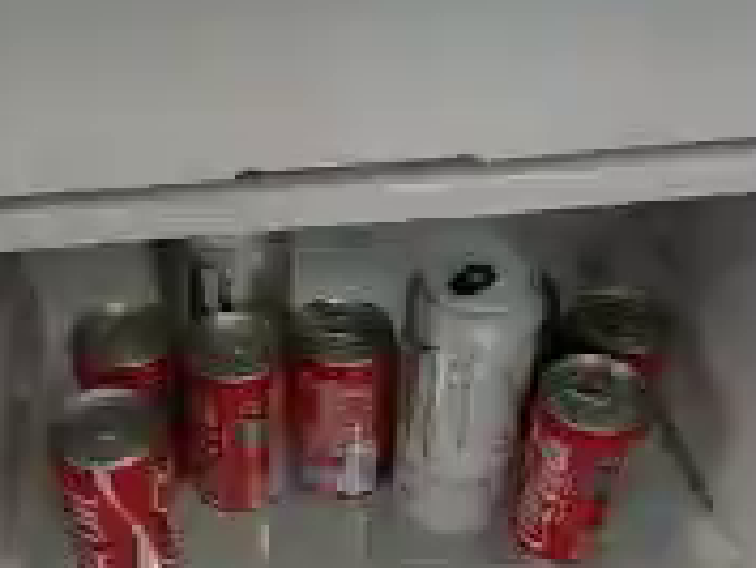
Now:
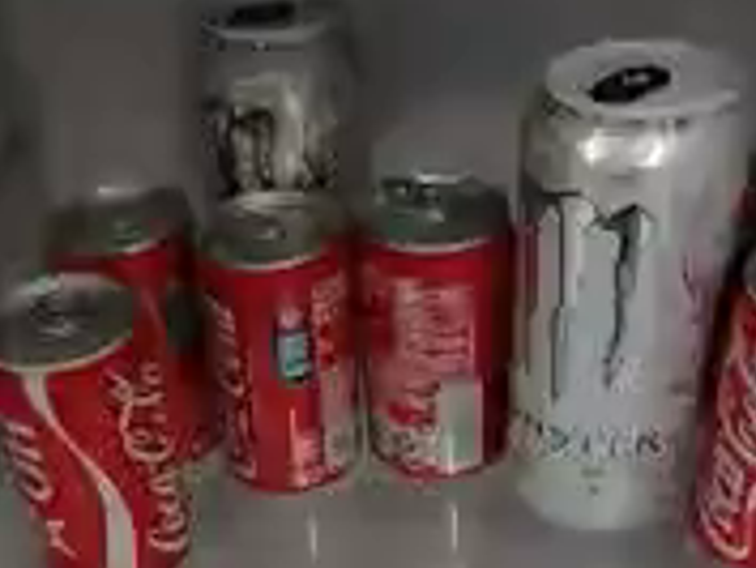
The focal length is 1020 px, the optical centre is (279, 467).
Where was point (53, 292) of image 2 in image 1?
[99, 408]
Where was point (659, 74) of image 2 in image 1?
[491, 273]
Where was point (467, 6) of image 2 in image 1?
hidden
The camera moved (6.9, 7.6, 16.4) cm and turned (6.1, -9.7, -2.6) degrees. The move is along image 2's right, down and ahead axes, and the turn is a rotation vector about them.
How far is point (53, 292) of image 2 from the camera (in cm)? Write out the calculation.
In image 1: (99, 408)
Lens distortion: small
With the camera's turn undone = (99, 408) rotated by (-6.1, 9.7, 2.6) degrees = (274, 513)
Parallax in x = 274 - 53 = 221 px
Pixels from centre = 274 - 279 = -5 px
Depth = (focal length * move right - pixels from centre * move ahead) / parallax = (1020 * 6.9 - (-5) * 16.4) / 221 = (7038 - (-82)) / 221 = 7120 / 221 = 32.2 cm
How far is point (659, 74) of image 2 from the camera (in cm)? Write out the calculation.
In image 1: (491, 273)
Lens distortion: small
With the camera's turn undone = (491, 273) rotated by (-6.1, 9.7, 2.6) degrees = (682, 391)
Parallax in y = 391 - 74 = 317 px
Pixels from centre = 391 - 467 = -76 px
Depth = (focal length * move down - pixels from centre * move ahead) / parallax = (1020 * 7.6 - (-76) * 16.4) / 317 = (7752 - (-1246.4)) / 317 = 8998.4 / 317 = 28.4 cm
